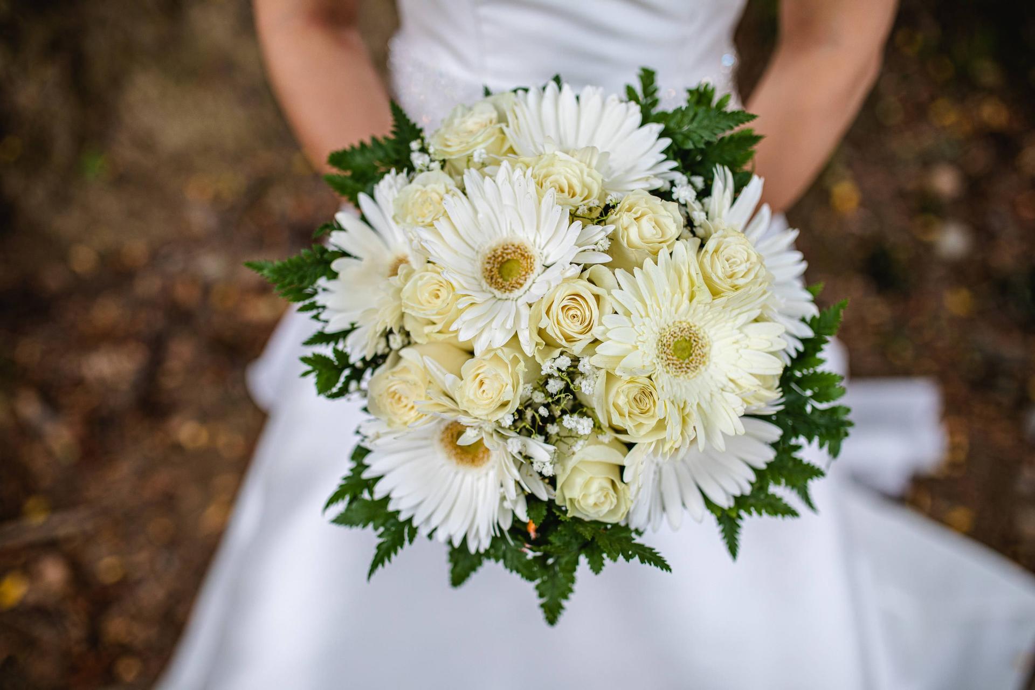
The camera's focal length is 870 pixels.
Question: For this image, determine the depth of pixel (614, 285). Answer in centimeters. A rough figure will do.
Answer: 46 centimeters

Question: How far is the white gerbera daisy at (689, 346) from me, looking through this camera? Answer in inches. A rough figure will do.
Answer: 18 inches

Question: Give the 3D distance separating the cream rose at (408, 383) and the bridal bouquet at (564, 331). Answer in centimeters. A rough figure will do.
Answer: 9 centimeters

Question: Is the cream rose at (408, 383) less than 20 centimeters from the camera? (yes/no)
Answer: no

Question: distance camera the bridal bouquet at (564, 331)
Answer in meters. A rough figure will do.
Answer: 0.45 meters

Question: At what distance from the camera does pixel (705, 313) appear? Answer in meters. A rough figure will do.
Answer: 0.46 meters

